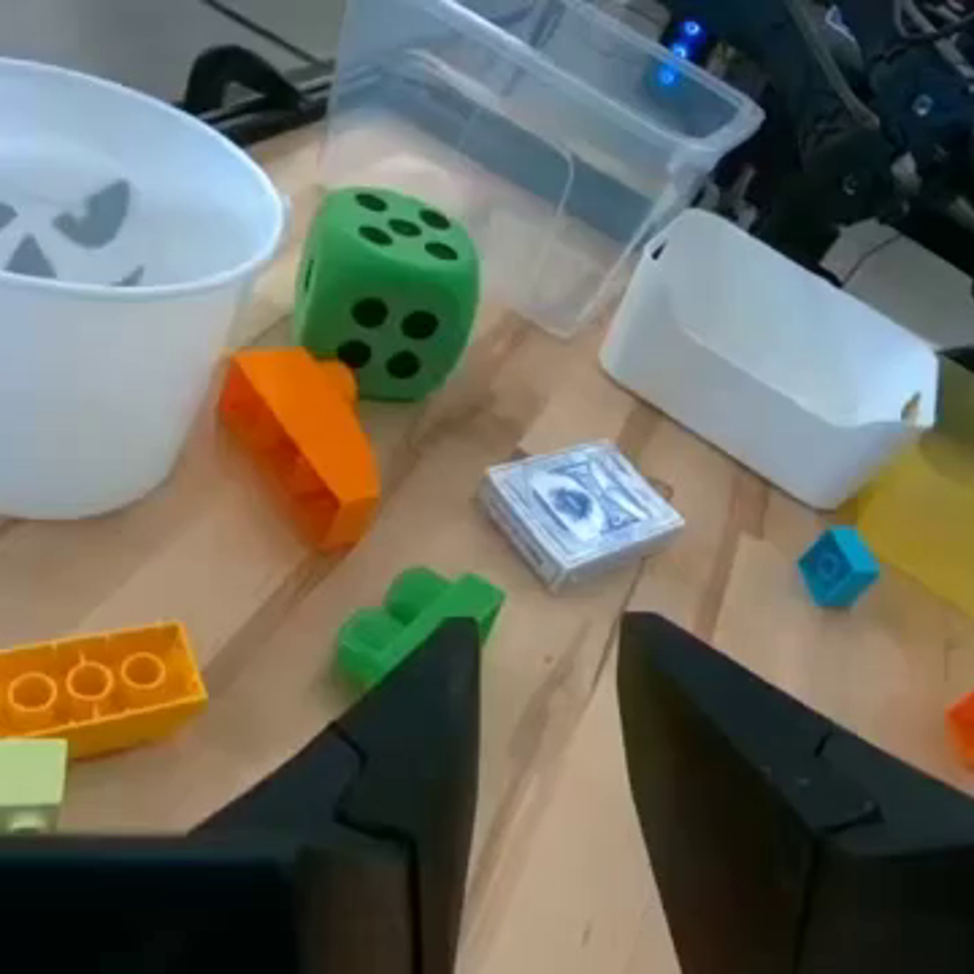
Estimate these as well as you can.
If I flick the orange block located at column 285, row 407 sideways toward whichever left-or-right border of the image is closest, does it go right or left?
Left
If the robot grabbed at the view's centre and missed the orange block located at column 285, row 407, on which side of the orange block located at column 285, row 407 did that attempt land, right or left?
Right
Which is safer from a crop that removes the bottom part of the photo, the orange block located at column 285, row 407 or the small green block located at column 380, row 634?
The orange block
